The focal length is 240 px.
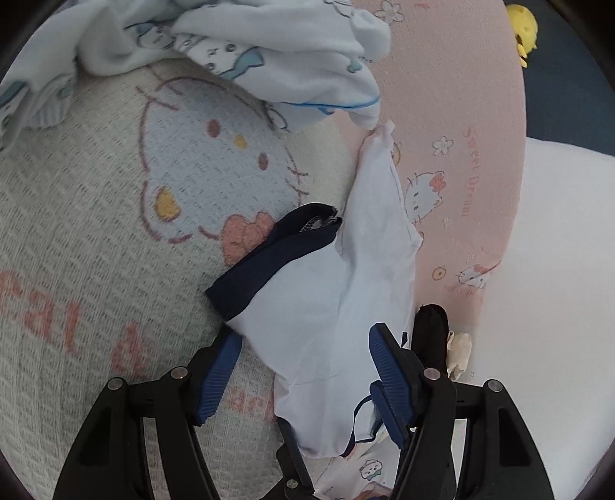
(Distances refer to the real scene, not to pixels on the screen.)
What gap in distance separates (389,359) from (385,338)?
12mm

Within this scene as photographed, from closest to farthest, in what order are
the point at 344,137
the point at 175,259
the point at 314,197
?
the point at 175,259 < the point at 314,197 < the point at 344,137

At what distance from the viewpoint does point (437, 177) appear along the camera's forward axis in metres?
0.50

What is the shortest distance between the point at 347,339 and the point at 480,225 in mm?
713

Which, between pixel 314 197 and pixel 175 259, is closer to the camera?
pixel 175 259

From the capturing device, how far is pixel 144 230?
6.8 centimetres

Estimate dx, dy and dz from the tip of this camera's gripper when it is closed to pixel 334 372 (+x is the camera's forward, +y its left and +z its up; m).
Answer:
(0.046, -0.026, -0.058)

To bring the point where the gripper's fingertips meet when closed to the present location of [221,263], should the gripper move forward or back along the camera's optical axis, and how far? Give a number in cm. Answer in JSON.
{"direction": "back", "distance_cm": 3.2}

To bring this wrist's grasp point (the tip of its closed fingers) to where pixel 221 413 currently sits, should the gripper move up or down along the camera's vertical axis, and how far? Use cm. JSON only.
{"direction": "down", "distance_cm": 3.9}

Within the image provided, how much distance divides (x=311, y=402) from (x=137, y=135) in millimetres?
185

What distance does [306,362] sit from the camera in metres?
0.14

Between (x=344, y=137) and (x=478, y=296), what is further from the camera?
(x=478, y=296)

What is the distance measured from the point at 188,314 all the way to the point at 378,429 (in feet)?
1.23

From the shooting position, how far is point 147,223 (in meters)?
0.07

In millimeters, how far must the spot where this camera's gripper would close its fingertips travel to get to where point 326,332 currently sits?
43

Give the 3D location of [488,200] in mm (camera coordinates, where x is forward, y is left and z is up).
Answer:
(537, -562, 175)

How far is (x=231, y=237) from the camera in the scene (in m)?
0.10

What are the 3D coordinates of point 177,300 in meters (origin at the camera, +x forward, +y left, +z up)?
(0.079, 0.047, -0.016)

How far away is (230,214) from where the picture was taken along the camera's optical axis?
0.10 meters

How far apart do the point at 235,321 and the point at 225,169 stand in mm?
70

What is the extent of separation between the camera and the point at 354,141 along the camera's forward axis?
27.0 centimetres

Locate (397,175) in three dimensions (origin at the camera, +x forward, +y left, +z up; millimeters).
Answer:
(429, -190, 168)

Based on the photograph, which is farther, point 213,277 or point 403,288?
point 403,288

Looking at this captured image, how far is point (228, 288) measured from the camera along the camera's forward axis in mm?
96

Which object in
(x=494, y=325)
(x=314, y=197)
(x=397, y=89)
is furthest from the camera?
(x=494, y=325)

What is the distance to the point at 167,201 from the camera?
2.99 inches

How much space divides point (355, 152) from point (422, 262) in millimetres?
622
